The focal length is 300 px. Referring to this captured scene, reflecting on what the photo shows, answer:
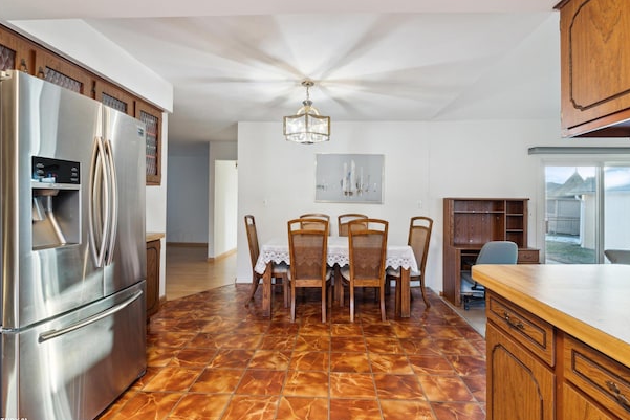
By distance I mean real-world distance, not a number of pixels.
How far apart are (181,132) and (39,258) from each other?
4.47 meters

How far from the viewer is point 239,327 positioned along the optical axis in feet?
9.65

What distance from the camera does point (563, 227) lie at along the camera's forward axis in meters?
4.24

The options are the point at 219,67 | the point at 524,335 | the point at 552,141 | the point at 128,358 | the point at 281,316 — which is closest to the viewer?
the point at 524,335

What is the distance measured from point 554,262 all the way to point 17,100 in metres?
5.52

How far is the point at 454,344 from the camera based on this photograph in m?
2.59

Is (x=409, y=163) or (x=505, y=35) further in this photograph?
(x=409, y=163)

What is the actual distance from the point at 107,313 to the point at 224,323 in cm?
148

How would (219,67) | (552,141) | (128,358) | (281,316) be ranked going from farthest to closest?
(552,141), (281,316), (219,67), (128,358)

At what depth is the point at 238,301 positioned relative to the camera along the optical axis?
12.2ft

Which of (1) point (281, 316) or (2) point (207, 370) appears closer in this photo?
(2) point (207, 370)

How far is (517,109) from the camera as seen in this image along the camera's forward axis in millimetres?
3756

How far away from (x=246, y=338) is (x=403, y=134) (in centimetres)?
333

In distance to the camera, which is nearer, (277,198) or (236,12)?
(236,12)

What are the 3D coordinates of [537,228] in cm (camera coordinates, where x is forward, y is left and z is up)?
(416, -308, -26)

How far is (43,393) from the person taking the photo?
1.36 metres

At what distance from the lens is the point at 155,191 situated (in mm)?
3392

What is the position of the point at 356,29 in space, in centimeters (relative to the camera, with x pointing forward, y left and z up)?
(201, -28, 121)

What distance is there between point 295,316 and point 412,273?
1427mm

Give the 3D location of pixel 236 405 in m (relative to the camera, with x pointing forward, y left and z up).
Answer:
(1.80, 0.46, -1.14)

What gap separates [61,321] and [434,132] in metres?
4.36

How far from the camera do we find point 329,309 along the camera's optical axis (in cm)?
338

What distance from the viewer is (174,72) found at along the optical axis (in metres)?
2.81
